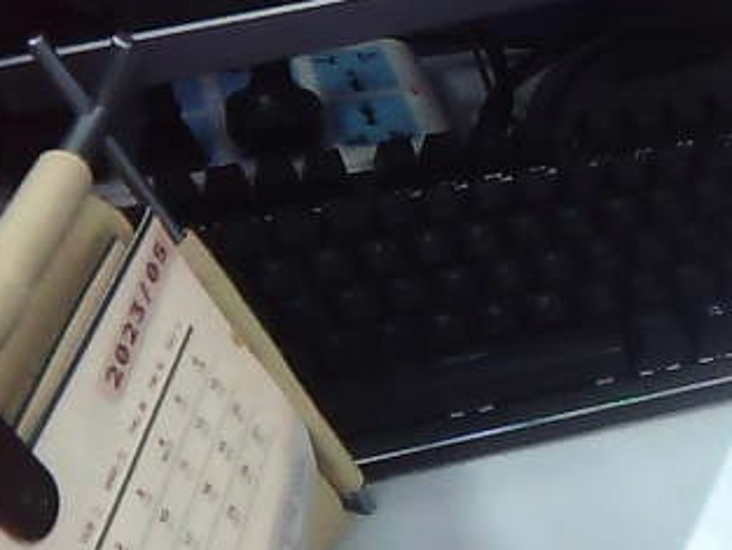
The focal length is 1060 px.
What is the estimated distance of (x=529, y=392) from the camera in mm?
363

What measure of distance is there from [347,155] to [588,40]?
0.137m

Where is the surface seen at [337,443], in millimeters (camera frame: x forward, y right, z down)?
(342, -9, 54)

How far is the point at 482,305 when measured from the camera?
0.380 m

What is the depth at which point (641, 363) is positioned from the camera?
1.197 ft

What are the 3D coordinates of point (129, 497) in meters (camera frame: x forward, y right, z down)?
(0.246, -0.053, 0.050)

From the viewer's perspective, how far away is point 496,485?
0.366 meters

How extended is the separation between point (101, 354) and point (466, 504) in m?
0.160

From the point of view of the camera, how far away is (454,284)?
0.383 m

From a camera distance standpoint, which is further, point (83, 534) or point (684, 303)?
point (684, 303)

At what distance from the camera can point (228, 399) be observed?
287 mm

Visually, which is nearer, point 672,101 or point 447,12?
point 447,12

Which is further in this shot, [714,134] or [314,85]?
[314,85]

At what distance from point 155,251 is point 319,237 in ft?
0.458

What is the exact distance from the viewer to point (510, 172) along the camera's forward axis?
0.424 metres

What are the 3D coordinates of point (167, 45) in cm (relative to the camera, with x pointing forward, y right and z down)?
(30.5, -5.3, -6.1)

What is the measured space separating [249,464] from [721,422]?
0.618 ft

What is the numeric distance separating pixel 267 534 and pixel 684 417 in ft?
0.569

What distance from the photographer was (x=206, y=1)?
30.5 cm

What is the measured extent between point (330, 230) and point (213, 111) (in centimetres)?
8.9

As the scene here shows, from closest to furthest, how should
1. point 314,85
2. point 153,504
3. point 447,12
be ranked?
point 153,504 → point 447,12 → point 314,85

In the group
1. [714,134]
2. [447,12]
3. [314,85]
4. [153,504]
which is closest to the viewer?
[153,504]

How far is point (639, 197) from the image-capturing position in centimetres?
41.1
